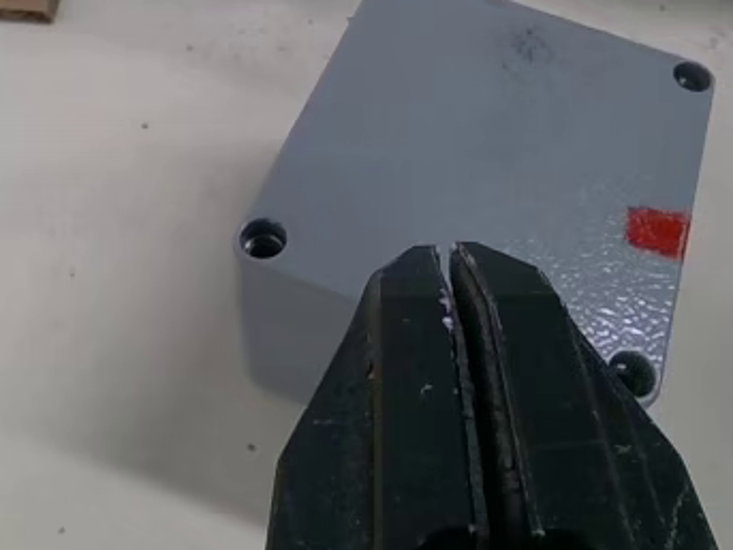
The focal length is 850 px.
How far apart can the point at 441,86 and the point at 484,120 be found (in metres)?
0.010

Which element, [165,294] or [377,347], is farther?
[165,294]

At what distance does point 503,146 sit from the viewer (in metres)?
0.146

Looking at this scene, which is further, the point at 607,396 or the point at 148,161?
the point at 148,161

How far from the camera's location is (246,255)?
0.431 ft

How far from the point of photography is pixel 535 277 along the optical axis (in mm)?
82

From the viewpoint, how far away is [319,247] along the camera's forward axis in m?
0.133

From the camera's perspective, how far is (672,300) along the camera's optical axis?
136mm

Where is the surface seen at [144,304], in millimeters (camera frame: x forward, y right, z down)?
(183, -48, 6)

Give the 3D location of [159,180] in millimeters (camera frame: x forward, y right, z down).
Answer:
(198, -49, -23)

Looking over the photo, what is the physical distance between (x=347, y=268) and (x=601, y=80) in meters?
0.064

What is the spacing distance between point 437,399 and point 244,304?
82 millimetres

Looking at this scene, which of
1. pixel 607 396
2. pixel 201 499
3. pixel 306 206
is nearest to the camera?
pixel 607 396

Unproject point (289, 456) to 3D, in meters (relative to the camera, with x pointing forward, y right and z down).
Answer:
(0.066, -0.006, 0.014)

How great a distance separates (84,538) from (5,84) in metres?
0.114

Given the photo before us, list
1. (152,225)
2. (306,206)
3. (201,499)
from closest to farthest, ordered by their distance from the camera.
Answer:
1. (306,206)
2. (201,499)
3. (152,225)

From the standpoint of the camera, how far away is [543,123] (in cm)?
14.9

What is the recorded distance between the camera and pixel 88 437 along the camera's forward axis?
16.9 centimetres

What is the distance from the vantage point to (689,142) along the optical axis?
0.152 metres

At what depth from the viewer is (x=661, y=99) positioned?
0.509 ft

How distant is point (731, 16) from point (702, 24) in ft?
0.039

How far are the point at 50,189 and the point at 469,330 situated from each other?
145mm
